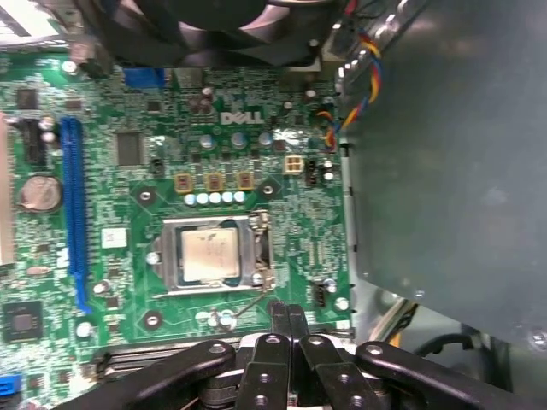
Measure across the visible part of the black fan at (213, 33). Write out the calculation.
Actual size ≈ 9.3 cm
Opposite edges: (94, 33), (328, 33)
Size in the image = 328 − 94 = 234 px
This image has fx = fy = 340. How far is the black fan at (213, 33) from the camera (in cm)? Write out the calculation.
Distance = focal length × actual size ÷ size in the image = 340 × 9.3 ÷ 234 = 13.5 cm
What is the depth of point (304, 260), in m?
0.218
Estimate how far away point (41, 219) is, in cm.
19.7
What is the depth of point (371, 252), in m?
0.208
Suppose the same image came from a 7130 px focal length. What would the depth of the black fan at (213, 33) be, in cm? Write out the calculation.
Distance = focal length × actual size ÷ size in the image = 7130 × 9.3 ÷ 234 = 283.4 cm
